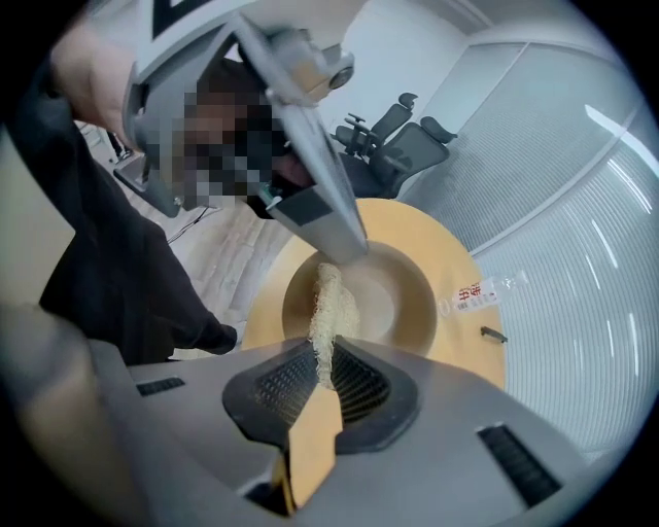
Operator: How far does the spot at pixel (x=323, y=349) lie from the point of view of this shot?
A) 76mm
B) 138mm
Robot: A)
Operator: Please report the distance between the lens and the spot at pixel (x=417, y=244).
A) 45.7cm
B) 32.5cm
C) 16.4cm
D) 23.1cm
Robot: A)
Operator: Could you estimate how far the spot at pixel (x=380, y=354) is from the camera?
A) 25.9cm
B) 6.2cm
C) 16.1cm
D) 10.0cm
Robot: B)
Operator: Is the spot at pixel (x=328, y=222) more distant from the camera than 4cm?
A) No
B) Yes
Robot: B)
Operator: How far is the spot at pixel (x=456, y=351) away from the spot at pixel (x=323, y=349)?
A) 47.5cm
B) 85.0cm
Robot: A)
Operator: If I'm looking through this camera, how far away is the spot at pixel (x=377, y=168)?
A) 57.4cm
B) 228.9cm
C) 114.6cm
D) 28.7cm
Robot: C)
